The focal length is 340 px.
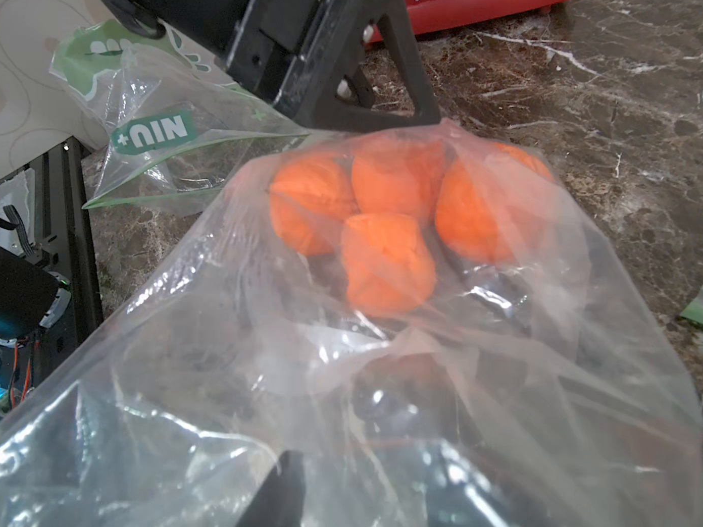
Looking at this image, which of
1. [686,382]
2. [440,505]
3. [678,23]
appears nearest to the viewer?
[440,505]

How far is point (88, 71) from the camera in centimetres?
33.3

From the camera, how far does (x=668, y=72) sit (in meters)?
0.292

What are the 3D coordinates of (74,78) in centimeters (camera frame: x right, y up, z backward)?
(-26.0, 16.2, -33.3)

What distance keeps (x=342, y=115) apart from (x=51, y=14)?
524 millimetres

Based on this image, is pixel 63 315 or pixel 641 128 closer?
pixel 641 128

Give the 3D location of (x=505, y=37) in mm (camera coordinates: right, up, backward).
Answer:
(173, 235, -378)

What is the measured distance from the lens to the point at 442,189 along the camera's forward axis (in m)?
0.220

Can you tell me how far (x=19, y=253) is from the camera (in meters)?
0.380

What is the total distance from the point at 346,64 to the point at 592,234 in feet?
0.665

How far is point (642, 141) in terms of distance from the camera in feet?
0.863

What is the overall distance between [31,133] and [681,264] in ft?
2.445

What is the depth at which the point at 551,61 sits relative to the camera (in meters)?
0.338

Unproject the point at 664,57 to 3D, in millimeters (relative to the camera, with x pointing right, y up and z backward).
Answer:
(286, 175, -302)

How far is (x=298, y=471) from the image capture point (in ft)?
0.284

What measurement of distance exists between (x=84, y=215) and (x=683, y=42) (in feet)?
2.126

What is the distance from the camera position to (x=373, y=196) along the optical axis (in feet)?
0.726

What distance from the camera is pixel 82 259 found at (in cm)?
37.0

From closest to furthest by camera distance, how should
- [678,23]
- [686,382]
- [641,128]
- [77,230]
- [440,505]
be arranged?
[440,505], [686,382], [641,128], [678,23], [77,230]

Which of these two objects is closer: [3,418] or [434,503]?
[434,503]

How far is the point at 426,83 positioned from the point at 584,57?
0.273m

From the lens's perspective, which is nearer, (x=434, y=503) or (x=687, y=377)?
(x=434, y=503)

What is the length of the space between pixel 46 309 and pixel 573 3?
0.615m
